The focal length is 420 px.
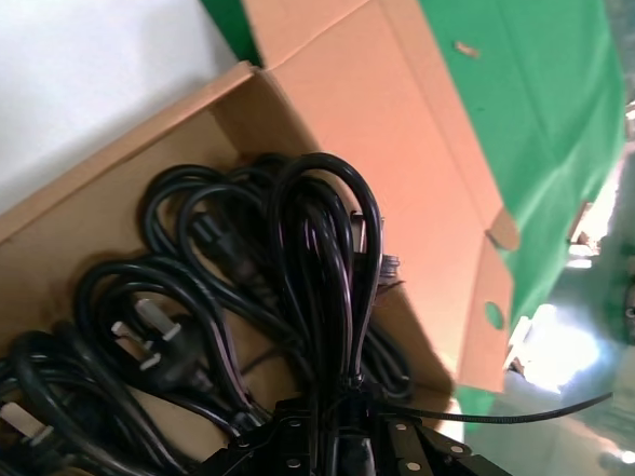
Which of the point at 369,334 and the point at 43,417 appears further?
the point at 369,334

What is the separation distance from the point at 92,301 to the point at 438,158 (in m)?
0.27

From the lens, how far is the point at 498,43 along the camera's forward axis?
0.43 metres

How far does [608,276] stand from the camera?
280.4 centimetres

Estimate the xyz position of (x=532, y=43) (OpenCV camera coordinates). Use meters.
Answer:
(0.245, -0.221, 0.474)

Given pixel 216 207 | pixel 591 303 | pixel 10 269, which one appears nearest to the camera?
pixel 10 269

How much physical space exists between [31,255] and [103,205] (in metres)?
0.04

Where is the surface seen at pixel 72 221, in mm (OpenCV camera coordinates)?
(-112, -7, 193)

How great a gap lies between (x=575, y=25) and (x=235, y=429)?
62.1cm

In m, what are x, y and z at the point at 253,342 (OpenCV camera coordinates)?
(-0.038, 0.062, 0.250)

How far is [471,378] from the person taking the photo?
11.76 inches

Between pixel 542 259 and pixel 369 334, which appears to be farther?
pixel 542 259

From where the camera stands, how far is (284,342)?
256 millimetres

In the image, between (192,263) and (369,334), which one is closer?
(192,263)

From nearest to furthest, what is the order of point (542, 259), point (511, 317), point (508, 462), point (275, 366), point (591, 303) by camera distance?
point (275, 366) < point (511, 317) < point (542, 259) < point (508, 462) < point (591, 303)

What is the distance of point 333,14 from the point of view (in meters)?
0.26

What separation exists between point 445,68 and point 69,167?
1.022 ft

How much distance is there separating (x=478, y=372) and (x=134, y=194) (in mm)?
260

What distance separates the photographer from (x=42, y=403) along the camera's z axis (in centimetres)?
14.7

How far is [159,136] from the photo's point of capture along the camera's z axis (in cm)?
17.0

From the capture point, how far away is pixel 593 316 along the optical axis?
105.29 inches

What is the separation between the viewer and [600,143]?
593 mm

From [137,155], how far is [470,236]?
0.28 meters
